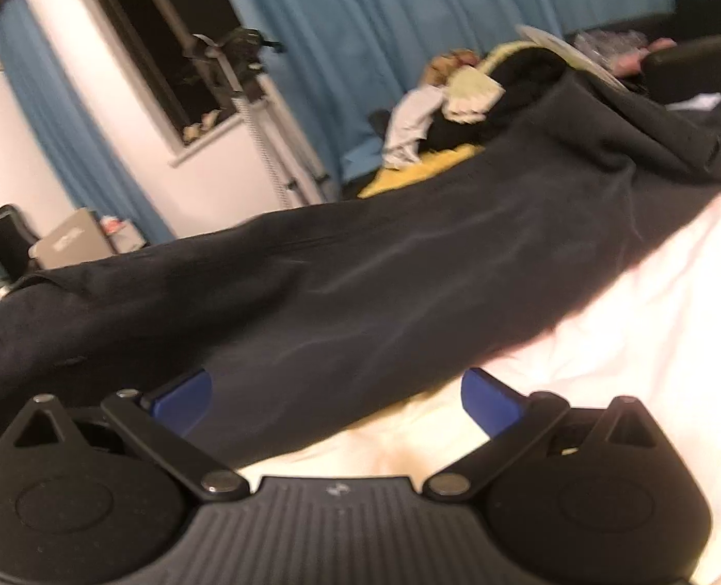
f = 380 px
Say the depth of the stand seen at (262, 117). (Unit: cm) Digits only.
115.0
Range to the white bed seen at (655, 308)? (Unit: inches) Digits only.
7.9
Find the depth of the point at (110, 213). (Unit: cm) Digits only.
168.0
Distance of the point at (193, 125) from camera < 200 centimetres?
Yes.
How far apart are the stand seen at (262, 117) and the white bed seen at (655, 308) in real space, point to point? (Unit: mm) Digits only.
1231
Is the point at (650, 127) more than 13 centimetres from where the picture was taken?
Yes.
